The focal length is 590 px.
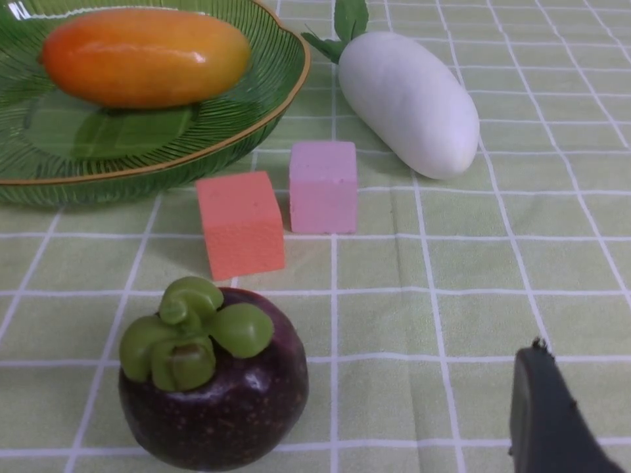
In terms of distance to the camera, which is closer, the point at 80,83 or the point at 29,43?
the point at 80,83

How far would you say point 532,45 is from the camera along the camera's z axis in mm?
473

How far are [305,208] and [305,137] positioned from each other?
0.297 feet

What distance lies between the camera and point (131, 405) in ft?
0.649

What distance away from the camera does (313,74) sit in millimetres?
439

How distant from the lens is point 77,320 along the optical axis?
0.904ft

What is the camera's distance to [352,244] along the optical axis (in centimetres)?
30.8

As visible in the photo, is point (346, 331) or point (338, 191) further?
point (338, 191)

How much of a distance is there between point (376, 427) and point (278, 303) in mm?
77

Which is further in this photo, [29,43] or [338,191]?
[29,43]

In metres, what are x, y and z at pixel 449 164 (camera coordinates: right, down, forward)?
(0.073, -0.039, 0.321)

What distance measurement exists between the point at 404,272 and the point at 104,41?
22.0cm

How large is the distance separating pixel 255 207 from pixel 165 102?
0.138 m

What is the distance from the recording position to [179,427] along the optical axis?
19.2 centimetres

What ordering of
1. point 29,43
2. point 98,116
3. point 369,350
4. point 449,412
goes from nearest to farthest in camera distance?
point 449,412 → point 369,350 → point 98,116 → point 29,43

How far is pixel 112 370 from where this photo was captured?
0.839 ft

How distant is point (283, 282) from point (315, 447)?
0.087m

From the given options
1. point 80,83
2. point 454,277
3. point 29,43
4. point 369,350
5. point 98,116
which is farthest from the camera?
point 29,43

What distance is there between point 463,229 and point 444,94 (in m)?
0.074

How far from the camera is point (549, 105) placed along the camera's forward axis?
0.406 meters

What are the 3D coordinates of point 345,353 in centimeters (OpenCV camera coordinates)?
(1.3, 5.1, 25.8)

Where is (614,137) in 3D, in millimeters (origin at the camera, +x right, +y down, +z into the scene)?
(196, -65, 378)

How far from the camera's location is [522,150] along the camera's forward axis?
368mm
